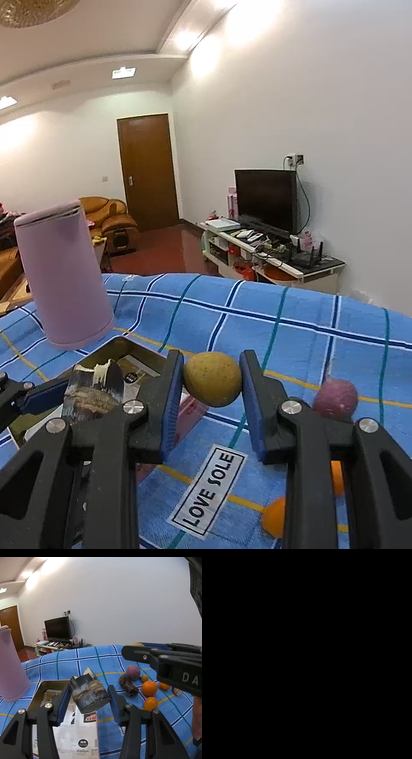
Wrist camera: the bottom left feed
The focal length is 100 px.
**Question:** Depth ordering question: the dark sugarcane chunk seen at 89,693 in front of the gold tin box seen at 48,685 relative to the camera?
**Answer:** Yes.

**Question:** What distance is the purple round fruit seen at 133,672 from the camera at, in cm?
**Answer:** About 27.7 centimetres.

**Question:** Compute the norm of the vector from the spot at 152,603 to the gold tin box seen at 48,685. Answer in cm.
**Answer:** Estimated: 138.8 centimetres.

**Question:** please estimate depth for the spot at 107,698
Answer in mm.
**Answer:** I'd say 91 millimetres.

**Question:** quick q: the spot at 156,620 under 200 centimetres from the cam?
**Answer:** Yes.

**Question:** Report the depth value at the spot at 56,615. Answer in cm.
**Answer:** Maybe 176.1 centimetres.

